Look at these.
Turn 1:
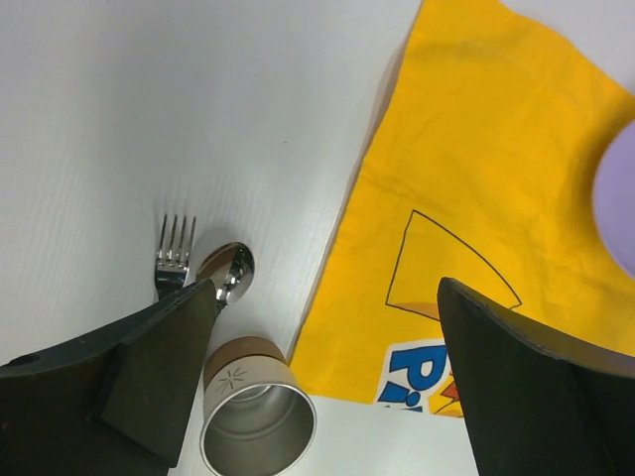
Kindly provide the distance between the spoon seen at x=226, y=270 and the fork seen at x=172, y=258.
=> Looks like 1.7 in.
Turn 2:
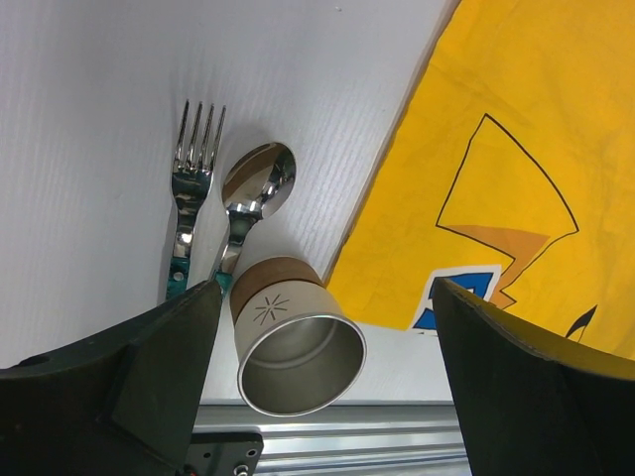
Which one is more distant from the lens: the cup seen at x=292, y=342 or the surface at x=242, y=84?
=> The cup seen at x=292, y=342 sits farther back.
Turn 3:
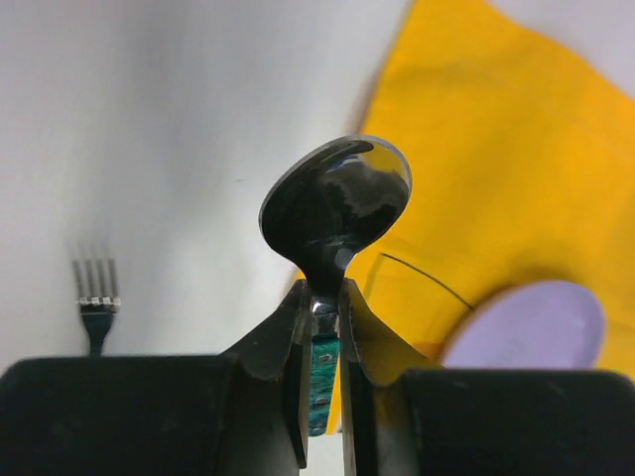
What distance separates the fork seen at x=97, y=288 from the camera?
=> It's roughly 10.2 in from the lens.
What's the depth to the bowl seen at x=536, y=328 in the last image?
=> The depth is 15.5 in.
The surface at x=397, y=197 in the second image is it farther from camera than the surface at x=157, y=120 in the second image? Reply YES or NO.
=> YES
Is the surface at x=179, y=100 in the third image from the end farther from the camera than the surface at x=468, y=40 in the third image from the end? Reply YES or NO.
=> NO
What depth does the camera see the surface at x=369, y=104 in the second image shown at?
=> Its depth is about 9.8 in.
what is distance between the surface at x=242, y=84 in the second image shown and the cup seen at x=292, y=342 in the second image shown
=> Straight line: 7.0 in.
